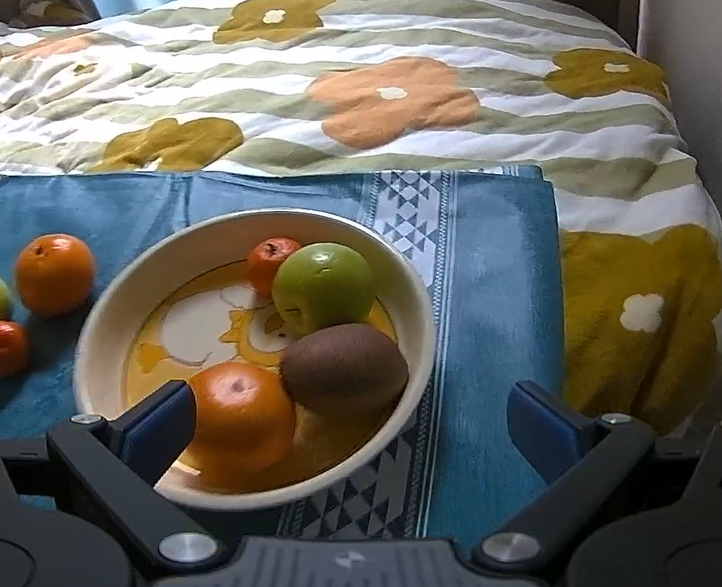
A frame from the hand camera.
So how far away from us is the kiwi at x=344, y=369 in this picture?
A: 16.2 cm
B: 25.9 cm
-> B: 25.9 cm
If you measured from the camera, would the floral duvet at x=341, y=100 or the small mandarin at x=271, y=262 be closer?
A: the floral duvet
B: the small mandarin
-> B: the small mandarin
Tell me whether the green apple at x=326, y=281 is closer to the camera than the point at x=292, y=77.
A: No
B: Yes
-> B: Yes
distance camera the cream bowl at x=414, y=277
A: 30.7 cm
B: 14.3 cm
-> A: 30.7 cm
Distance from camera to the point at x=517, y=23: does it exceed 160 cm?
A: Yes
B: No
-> B: No
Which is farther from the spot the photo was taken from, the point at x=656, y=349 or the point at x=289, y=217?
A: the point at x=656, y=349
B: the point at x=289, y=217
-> A: the point at x=656, y=349
